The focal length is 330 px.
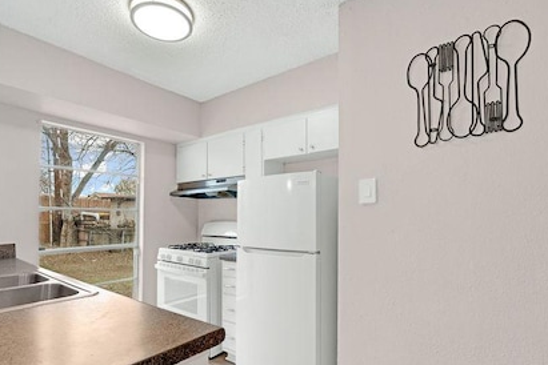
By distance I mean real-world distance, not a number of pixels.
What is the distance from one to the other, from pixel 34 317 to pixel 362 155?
1539mm

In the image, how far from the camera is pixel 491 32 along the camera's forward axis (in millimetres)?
1465

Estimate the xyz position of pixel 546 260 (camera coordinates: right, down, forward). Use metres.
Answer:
(1.03, 0.30, 1.24)

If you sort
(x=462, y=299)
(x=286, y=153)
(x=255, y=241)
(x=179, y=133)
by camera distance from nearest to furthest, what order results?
1. (x=462, y=299)
2. (x=255, y=241)
3. (x=286, y=153)
4. (x=179, y=133)

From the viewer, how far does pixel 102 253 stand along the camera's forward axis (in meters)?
3.07

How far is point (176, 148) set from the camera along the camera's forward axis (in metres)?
3.74

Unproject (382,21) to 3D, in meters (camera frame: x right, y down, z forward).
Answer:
(0.55, -0.82, 1.79)

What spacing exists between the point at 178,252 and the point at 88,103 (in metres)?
1.39

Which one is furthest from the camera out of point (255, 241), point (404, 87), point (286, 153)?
point (286, 153)

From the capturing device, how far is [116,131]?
10.5 ft

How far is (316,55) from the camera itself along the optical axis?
8.42 ft

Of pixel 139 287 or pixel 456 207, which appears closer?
pixel 456 207

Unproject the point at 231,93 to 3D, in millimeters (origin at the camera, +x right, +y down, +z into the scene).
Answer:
(-420, -834, 3259)

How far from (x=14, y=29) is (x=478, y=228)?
291 centimetres

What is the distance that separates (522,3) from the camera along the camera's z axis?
141cm

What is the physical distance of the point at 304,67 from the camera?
107 inches

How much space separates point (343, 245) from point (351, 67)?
98cm

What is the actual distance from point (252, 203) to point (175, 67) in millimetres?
1337

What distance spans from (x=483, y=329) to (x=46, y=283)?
1923mm

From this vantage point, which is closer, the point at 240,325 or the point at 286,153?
the point at 240,325

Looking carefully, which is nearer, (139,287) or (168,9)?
(168,9)

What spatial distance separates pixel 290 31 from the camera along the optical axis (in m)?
2.25

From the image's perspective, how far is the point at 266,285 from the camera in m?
2.12
